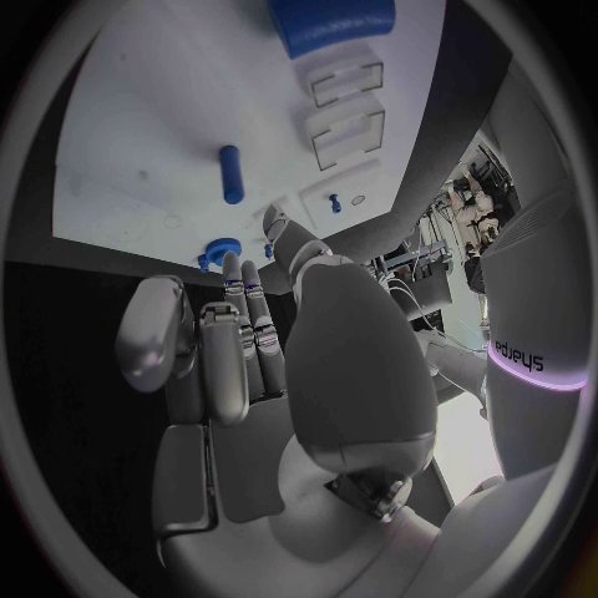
As the crow flies, the lone blue peg near (229, 173) to point (360, 180) is 16.9 centimetres.
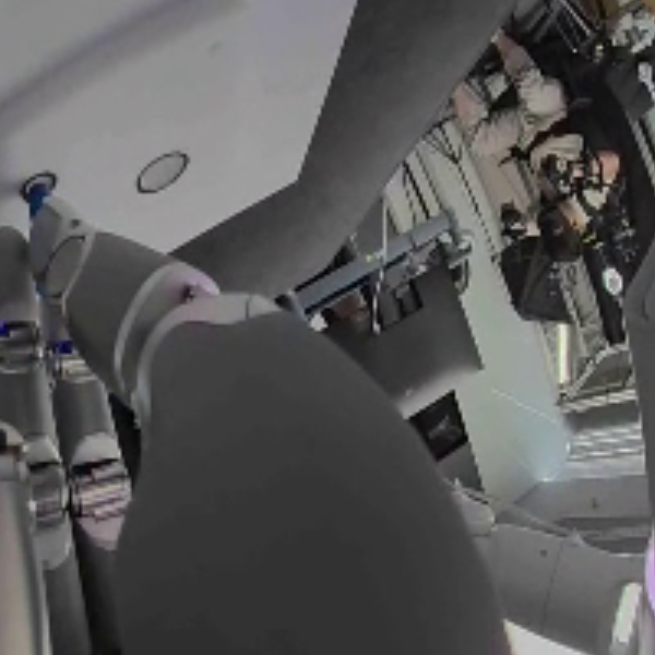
As the crow flies, point (243, 266) to point (204, 50) is 29.4 centimetres.
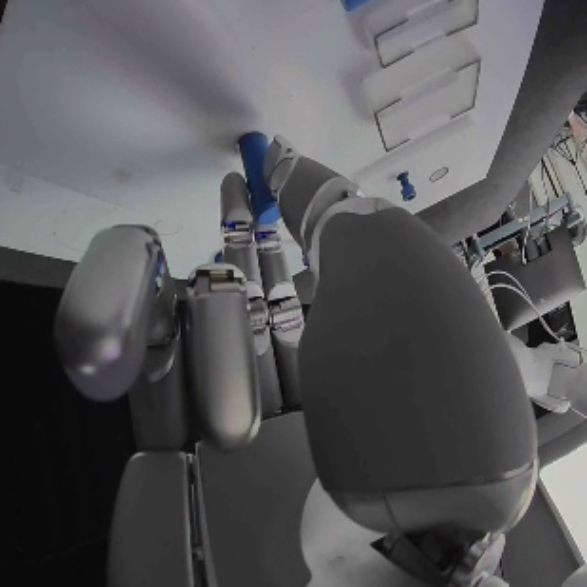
As the crow flies, point (230, 113) to the small blue peg near (255, 164) is 2.6 centimetres.
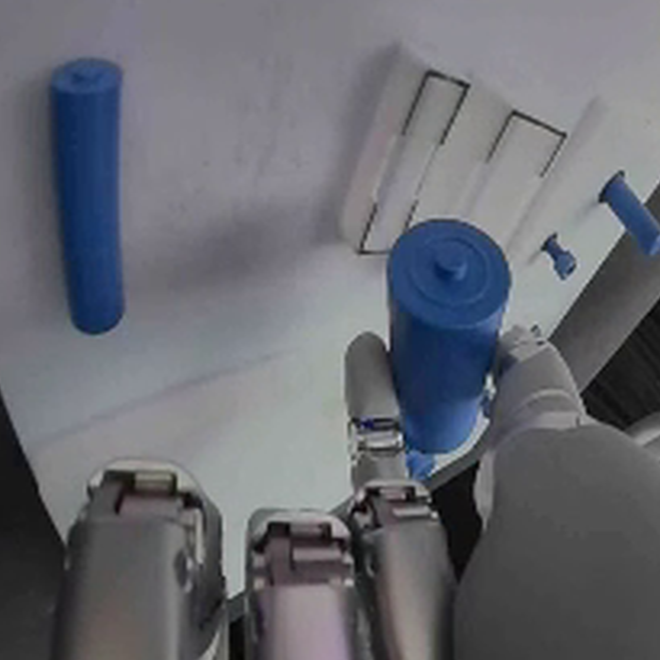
As the crow flies, point (152, 381) to point (275, 320) is 4.9 centimetres.
